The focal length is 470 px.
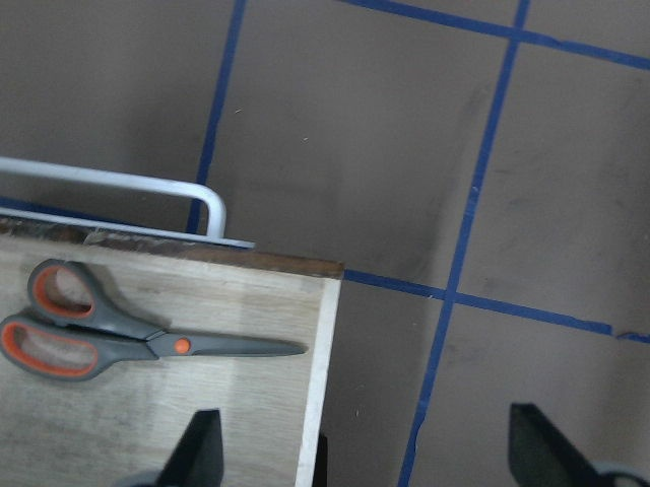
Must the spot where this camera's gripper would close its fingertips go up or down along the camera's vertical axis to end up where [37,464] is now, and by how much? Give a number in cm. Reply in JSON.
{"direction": "down", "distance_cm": 8.9}

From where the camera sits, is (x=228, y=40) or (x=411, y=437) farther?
(x=411, y=437)

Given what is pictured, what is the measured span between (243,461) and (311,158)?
0.250 metres

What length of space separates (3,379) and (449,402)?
358 millimetres

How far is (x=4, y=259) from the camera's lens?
1.034 feet

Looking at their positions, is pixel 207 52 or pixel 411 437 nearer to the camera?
pixel 207 52

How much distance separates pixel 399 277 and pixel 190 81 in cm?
25.6

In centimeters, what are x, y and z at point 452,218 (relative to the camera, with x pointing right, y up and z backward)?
(11.4, 2.4, -42.5)

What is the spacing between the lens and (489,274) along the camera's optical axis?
1.408 ft

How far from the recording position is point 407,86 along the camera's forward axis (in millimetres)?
416

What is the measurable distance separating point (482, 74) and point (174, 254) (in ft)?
1.028

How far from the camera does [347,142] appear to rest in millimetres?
420

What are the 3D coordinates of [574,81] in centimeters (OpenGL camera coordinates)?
(21.8, 14.4, -41.4)

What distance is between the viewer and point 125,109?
42.0cm

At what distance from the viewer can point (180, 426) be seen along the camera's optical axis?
1.034 feet

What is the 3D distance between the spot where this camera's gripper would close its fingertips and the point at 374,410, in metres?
0.299

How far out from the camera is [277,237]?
429 millimetres

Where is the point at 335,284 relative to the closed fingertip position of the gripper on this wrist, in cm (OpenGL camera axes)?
(-0.7, 3.5, -11.0)

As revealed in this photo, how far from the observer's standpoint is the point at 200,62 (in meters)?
0.416

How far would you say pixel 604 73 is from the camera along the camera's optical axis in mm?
413

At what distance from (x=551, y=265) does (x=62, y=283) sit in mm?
398

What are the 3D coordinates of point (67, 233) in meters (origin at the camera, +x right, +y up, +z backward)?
(-0.144, 0.006, -0.262)

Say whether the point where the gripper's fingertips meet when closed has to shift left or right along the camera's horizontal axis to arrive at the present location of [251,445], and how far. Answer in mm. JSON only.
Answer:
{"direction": "left", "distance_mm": 62}

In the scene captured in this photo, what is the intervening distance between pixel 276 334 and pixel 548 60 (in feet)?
1.091
